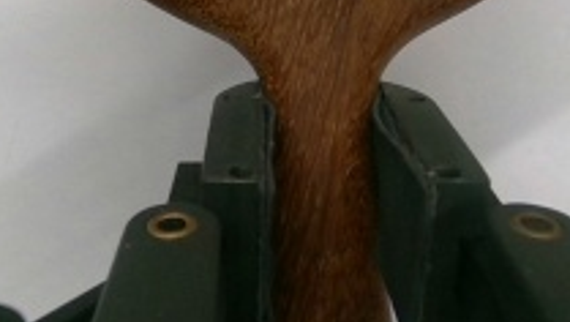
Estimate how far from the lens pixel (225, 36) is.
Close to 8.9 cm.
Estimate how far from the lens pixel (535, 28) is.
Close to 17.9 cm.
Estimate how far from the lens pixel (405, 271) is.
Close to 8.0 cm.
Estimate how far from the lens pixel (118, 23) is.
Close to 18.7 cm.
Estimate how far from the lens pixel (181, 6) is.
Close to 8.8 cm.
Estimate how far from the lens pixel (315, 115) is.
Close to 8.7 cm.
